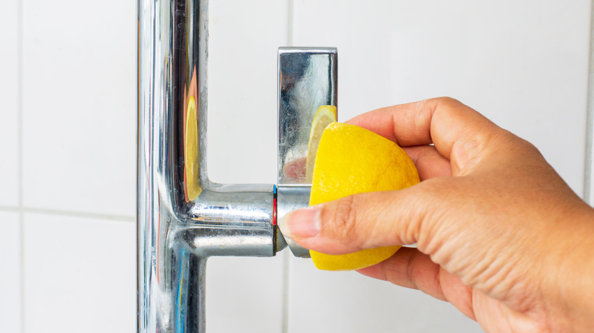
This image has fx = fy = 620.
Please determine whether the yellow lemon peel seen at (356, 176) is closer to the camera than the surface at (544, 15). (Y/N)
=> Y.
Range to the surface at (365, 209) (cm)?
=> Close to 24.7 centimeters.
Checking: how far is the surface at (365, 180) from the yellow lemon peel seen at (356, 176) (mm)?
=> 4 millimeters
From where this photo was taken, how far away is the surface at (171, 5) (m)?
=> I'd estimate 0.264 meters.
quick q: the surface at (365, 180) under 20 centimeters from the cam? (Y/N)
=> N.
